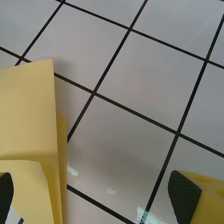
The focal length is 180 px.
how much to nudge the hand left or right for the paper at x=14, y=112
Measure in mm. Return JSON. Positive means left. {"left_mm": 79}
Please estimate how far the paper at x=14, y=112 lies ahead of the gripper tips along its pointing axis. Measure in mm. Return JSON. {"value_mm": 107}
